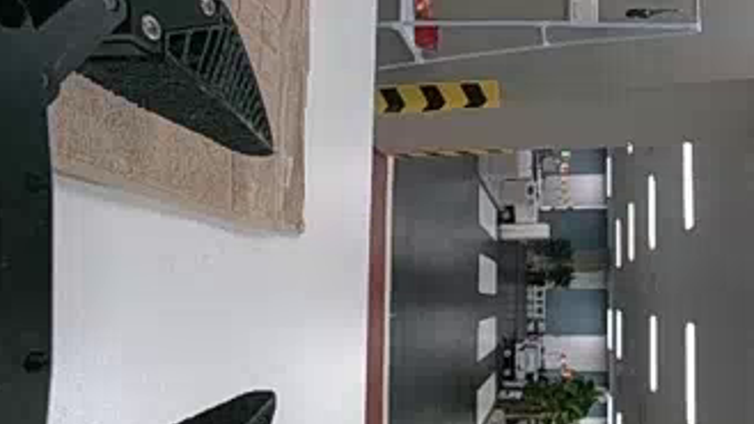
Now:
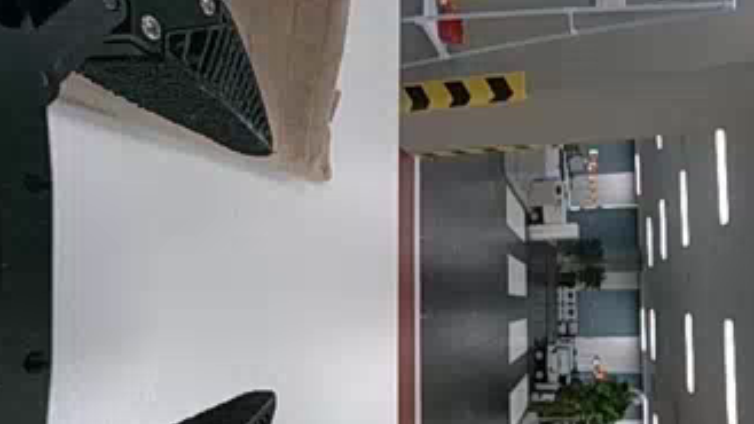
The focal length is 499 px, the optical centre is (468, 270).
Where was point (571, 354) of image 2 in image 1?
[539, 352]
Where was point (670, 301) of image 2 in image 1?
[636, 302]
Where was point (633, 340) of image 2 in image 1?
[600, 339]
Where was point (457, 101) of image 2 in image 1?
[431, 106]
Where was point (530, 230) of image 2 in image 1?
[501, 229]
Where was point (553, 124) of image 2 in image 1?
[525, 131]
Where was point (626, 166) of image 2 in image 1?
[598, 168]
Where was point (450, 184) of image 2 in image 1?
[423, 184]
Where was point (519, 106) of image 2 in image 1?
[492, 112]
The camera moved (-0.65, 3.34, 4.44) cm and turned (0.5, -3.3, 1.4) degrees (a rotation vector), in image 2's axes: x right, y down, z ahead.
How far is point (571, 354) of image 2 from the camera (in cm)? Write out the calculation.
Same point in image 1: (539, 352)
Lens distortion: small
With the camera's turn undone = (539, 352) rotated by (-0.5, 3.3, -1.4) degrees = (571, 355)
Parallax in y = 355 - 354 = 1 px, too small to triangulate
Depth ~ 975.8 cm
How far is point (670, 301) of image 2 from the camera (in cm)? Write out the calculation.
Same point in image 1: (636, 302)
Lens distortion: small
With the camera's turn undone = (636, 302) rotated by (-0.5, 3.3, -1.4) degrees = (670, 303)
Parallax in y = 303 - 301 = 2 px, too small to triangulate
Depth ~ 882.1 cm
